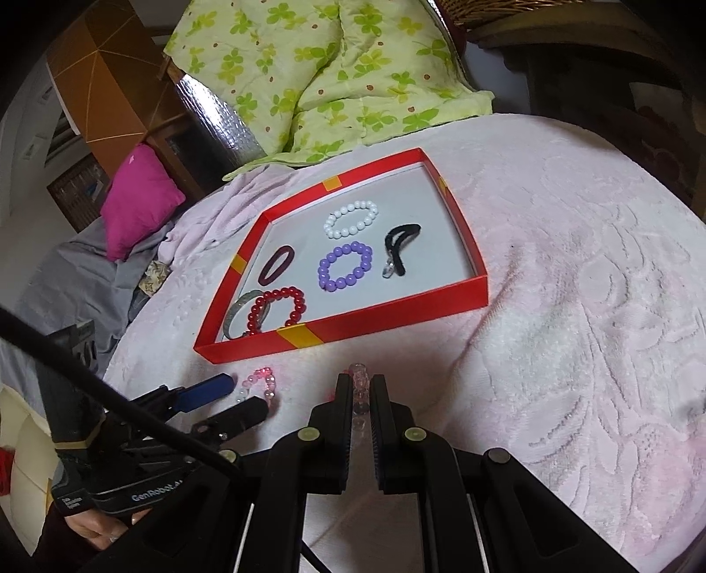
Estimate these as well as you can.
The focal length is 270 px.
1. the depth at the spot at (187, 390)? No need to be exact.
about 19 centimeters
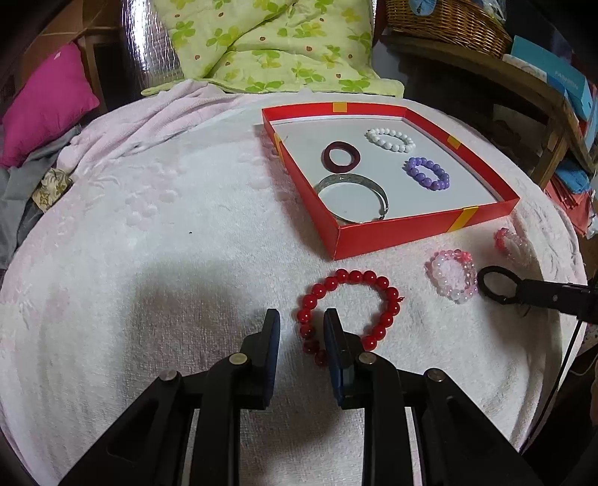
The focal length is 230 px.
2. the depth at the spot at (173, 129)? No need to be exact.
about 37 centimeters
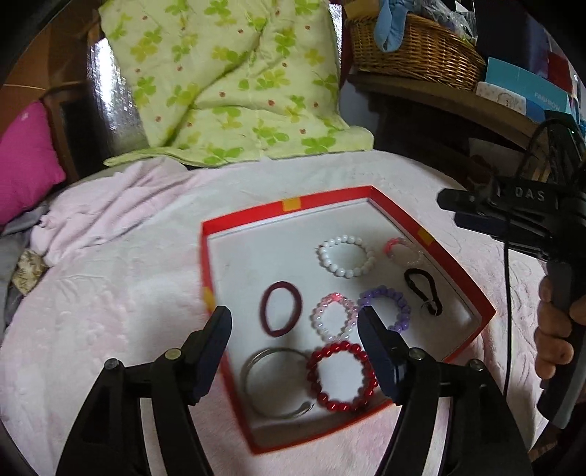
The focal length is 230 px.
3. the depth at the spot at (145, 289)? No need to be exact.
about 23 centimeters
